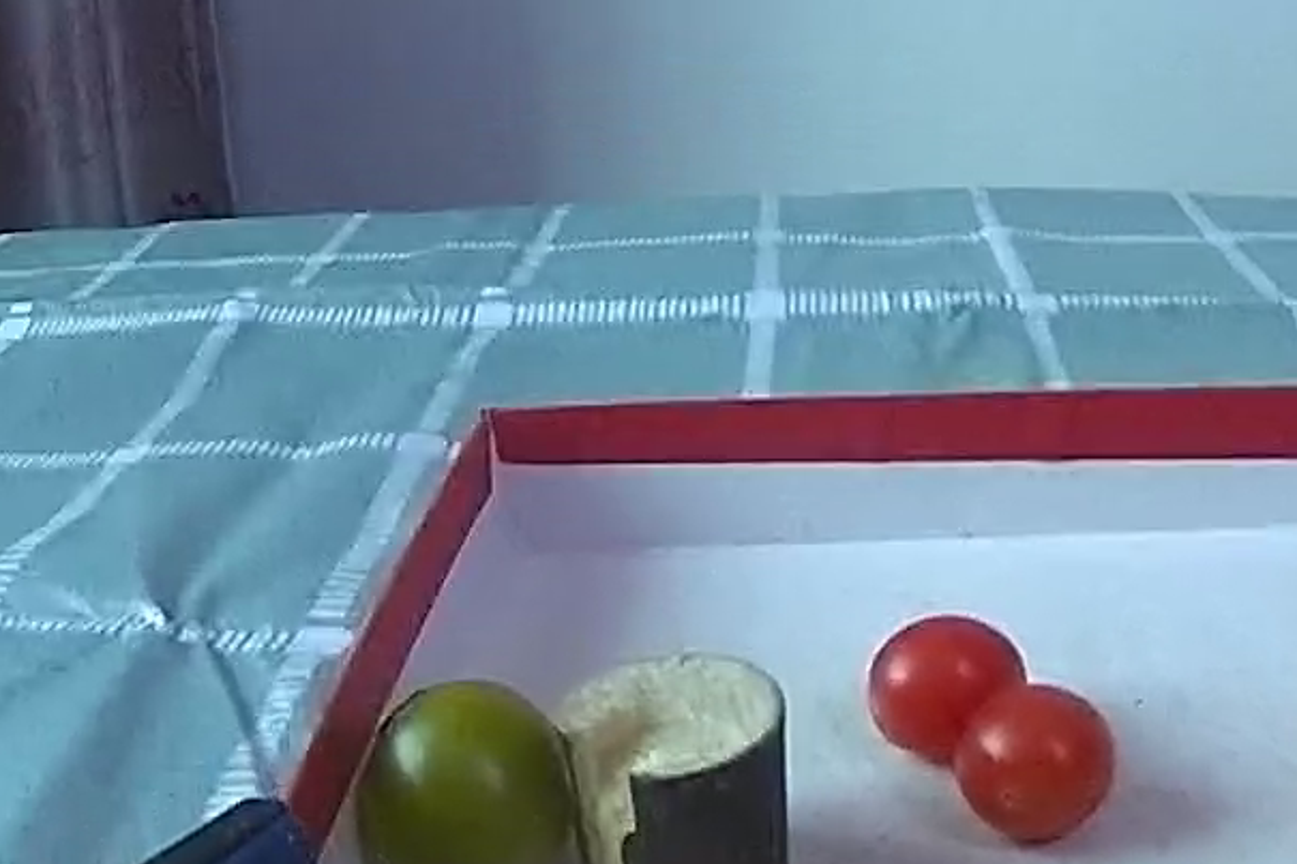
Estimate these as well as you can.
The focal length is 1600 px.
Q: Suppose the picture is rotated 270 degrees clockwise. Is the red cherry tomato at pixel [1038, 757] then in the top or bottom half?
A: Top
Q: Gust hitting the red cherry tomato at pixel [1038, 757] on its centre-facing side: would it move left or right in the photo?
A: Right
